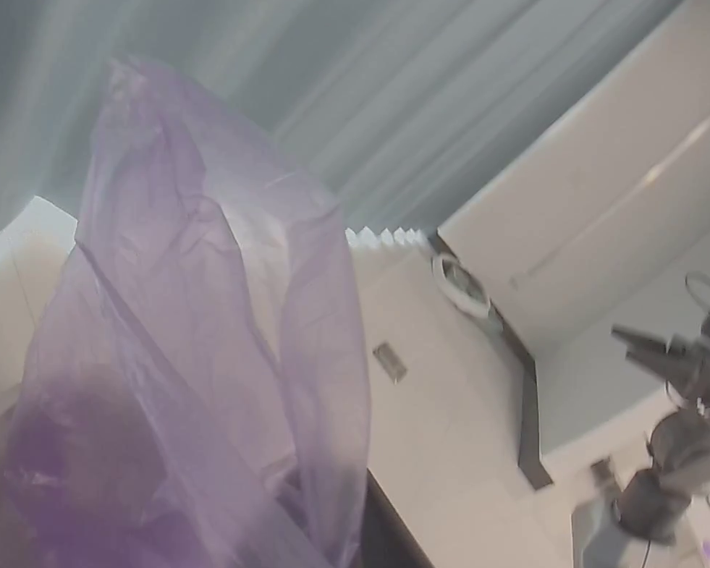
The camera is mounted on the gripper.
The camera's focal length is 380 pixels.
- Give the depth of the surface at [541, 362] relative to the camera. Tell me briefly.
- 2.06m, roughly.
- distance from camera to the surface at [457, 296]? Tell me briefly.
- 1.88m from the camera.
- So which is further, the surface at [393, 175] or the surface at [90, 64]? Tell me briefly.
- The surface at [393, 175] is further away.
